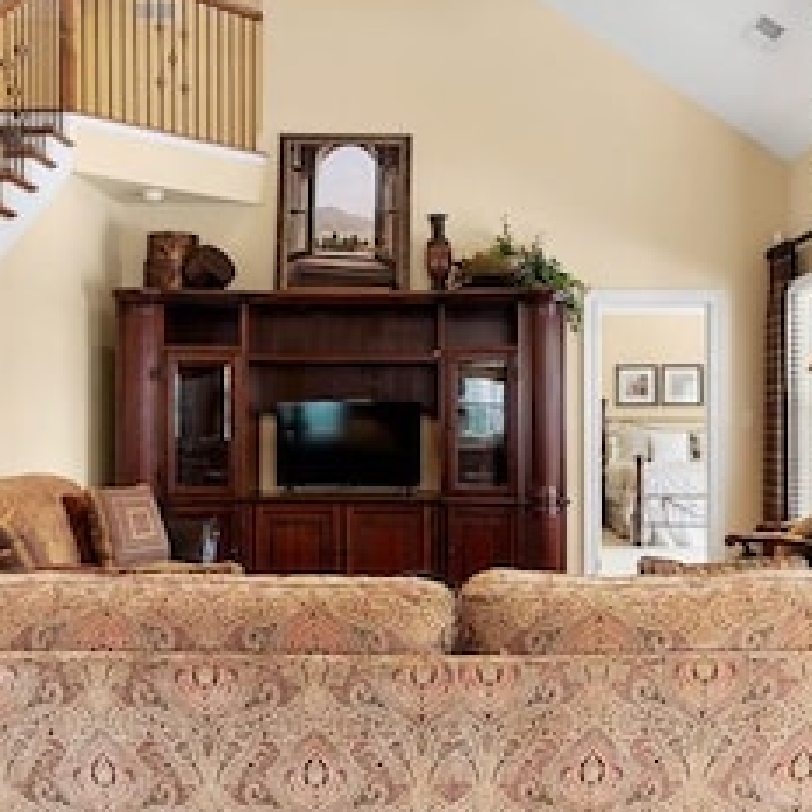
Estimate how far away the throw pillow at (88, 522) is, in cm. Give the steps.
Endpoints: (75, 491), (99, 566)
True size ≈ 42.0 cm
Apparent size = √((99 − 75)² + (566 − 491)²) = 79 px
Focal length ≈ 1080 px
Depth = focal length × true size ÷ apparent size = 1080 × 42.0 ÷ 79 = 574.2 cm
